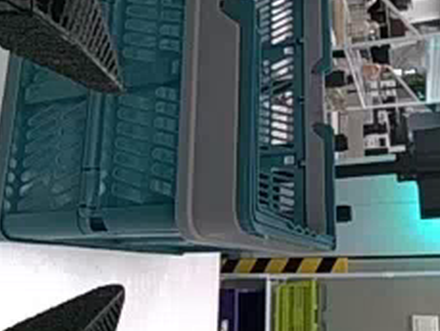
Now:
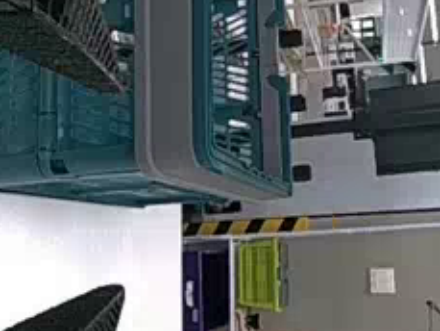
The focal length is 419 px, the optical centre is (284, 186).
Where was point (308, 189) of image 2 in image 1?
[348, 231]
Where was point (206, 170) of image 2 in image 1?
[248, 234]
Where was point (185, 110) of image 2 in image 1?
[229, 171]
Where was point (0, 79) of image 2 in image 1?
[49, 133]
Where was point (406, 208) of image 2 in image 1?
out of view
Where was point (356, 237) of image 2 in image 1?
[398, 281]
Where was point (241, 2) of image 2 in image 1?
[287, 50]
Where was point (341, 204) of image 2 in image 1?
[382, 246]
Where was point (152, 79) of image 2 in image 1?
[196, 138]
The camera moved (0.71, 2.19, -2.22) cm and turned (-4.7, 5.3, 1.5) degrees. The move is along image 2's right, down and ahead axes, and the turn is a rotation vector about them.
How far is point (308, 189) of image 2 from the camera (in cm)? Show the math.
Match in image 1: (348, 231)
Lens distortion: small
Without the rotation = (348, 231) rotated by (4.7, -5.3, -1.5) degrees = (309, 195)
Shift in y = 195 - 189 = 6 px, too small to triangulate
Depth by eye ≈ 238.4 cm
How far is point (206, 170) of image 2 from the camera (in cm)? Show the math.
Match in image 1: (248, 234)
Lens distortion: small
Without the rotation = (248, 234) rotated by (4.7, -5.3, -1.5) degrees = (210, 201)
Shift in y = 201 - 170 = 31 px
Pixels from centre = 201 - 186 = 15 px
Depth = (focal length * move down - pixels from centre * move ahead) / shift = (419 * 2.19 - 15 * (-2.22)) / 31 = (917.61 - (-33.3)) / 31 = 950.91 / 31 = 30.7 cm
